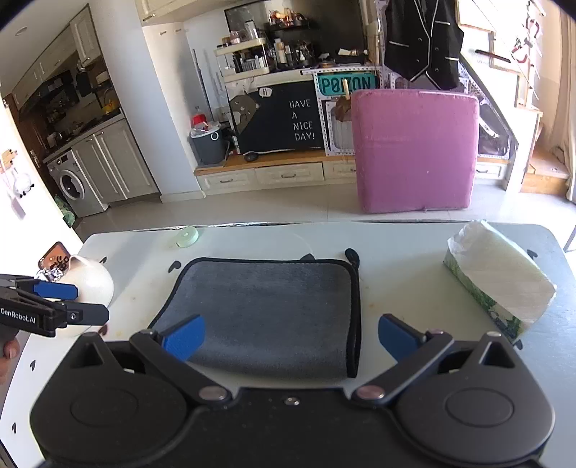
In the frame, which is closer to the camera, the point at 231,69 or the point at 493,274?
the point at 493,274

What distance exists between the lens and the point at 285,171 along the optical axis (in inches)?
71.67

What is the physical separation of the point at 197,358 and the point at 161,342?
0.891ft

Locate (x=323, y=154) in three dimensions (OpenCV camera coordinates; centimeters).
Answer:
(19.7, -64.4, 173.2)

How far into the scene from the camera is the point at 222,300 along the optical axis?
0.40m

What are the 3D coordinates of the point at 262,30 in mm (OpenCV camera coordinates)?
(-211, -1420, 1302)

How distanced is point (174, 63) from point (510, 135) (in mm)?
2456

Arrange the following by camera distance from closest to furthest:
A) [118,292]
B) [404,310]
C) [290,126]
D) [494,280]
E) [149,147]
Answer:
[494,280], [404,310], [118,292], [290,126], [149,147]

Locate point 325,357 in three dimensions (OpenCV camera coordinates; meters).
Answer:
(0.034, 0.121, 0.281)

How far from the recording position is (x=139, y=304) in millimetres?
429

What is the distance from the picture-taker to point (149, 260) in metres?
0.51

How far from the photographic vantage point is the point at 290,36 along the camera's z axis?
1.33 meters

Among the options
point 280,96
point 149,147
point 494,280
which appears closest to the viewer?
point 494,280

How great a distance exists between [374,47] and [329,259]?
1535mm

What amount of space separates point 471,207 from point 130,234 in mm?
1850

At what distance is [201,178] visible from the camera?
6.450 feet

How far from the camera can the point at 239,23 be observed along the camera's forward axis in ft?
4.55

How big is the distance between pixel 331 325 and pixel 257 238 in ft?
0.76

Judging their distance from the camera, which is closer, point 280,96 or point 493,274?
point 493,274

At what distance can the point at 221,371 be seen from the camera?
0.32m

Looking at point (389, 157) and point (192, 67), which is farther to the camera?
point (192, 67)

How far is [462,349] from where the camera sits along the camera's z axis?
7.3cm

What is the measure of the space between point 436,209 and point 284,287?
1490 millimetres
